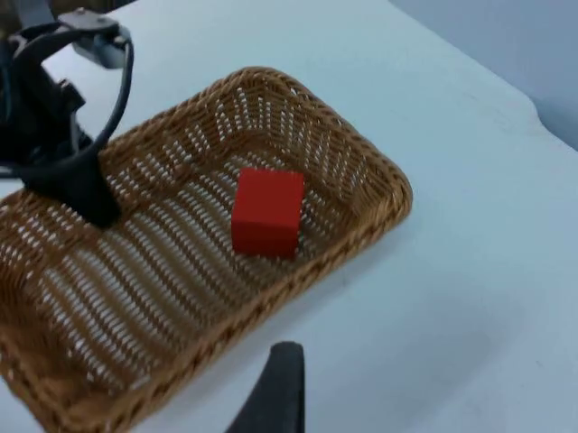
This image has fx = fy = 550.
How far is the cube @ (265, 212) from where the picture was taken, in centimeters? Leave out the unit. 49.7
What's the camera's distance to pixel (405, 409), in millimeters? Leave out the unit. 482
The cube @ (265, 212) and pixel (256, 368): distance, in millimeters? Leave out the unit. 142
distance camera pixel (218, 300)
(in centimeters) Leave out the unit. 52.4
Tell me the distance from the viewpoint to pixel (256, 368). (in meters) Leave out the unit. 0.500
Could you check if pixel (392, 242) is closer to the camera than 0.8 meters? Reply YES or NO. YES
